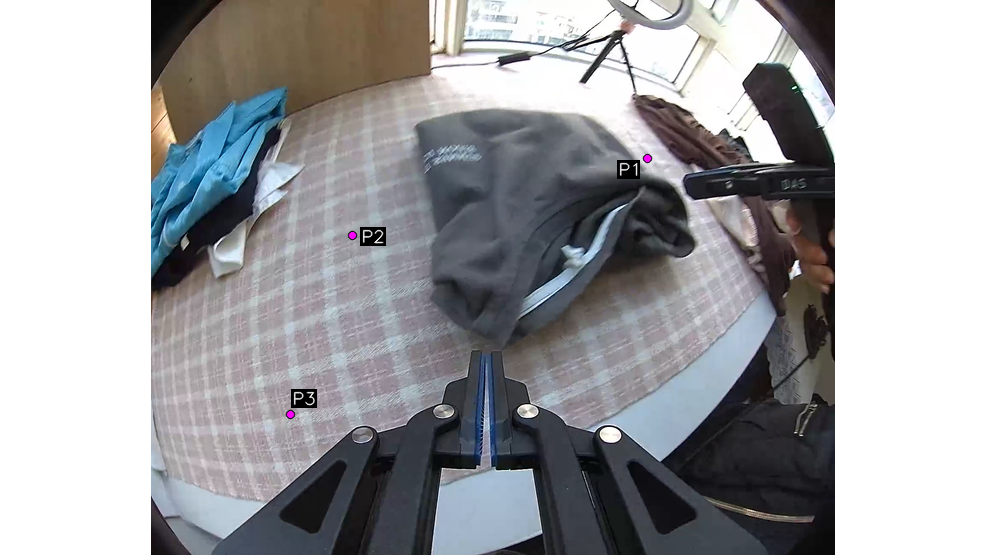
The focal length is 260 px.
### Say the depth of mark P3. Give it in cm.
14.3cm

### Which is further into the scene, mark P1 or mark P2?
Mark P1

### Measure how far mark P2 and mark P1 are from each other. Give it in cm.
41.6cm

